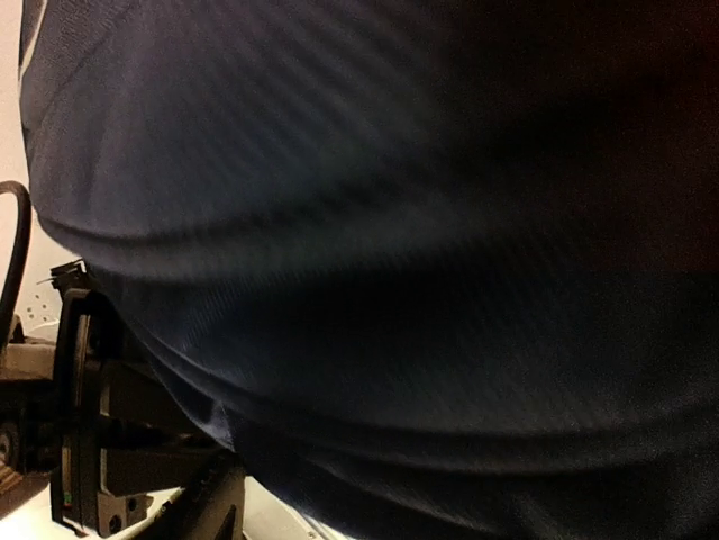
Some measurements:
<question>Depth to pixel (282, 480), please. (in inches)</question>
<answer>3.0 inches</answer>
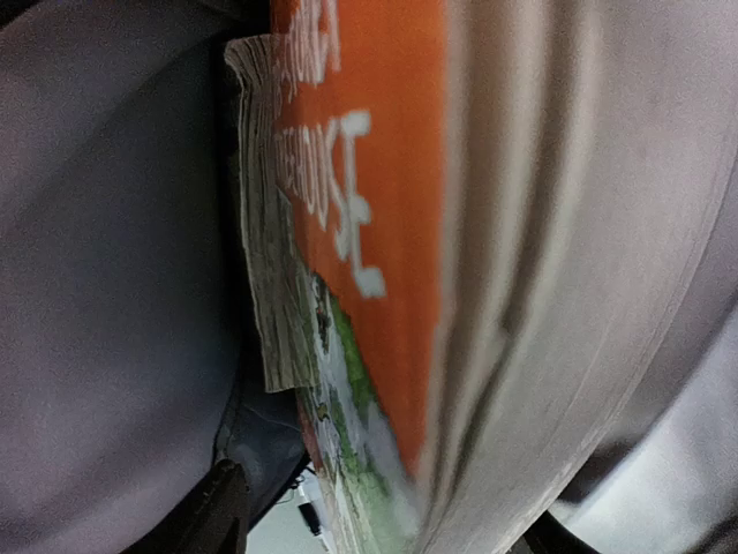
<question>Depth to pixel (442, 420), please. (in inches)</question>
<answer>1.9 inches</answer>
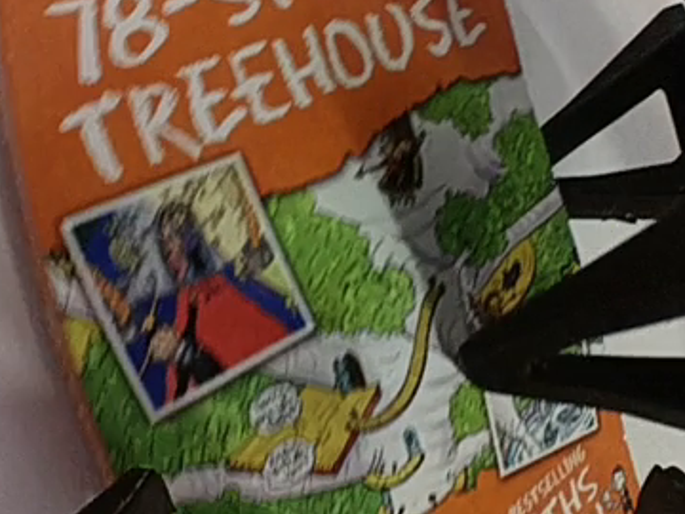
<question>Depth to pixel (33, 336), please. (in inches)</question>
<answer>4.9 inches</answer>
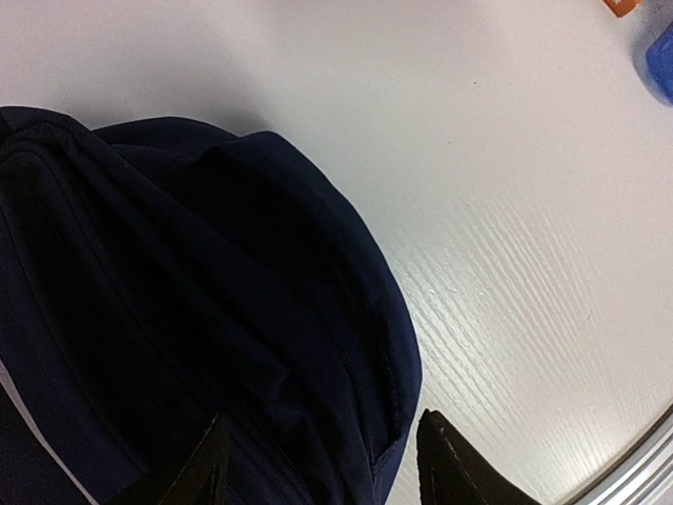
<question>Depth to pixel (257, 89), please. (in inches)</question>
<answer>7.3 inches</answer>
